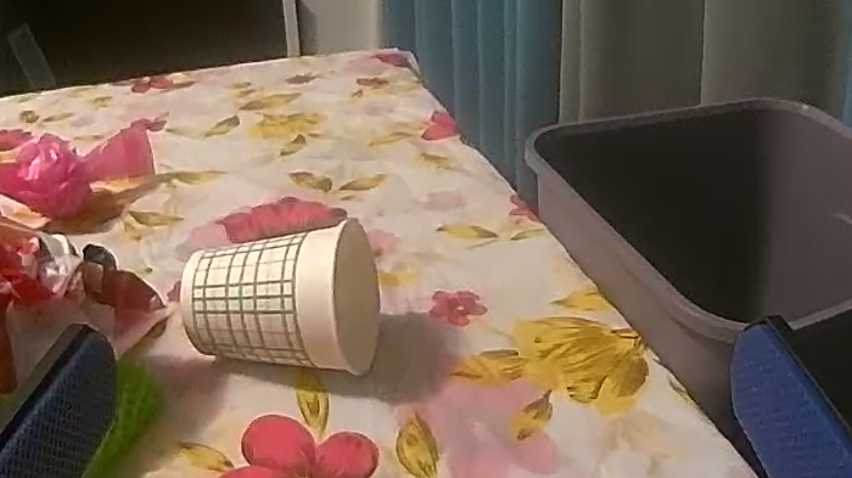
> If something struck the grid-pattern cup on its right as seen in the photo, would the grid-pattern cup move toward the middle or the edge of the frame?
1: the edge
2: the middle
1
> If the robot turned its wrist camera as little as possible so that the grey bin located at (761, 230) just slipped out of view, would it turn left or right?
1: left
2: right
1
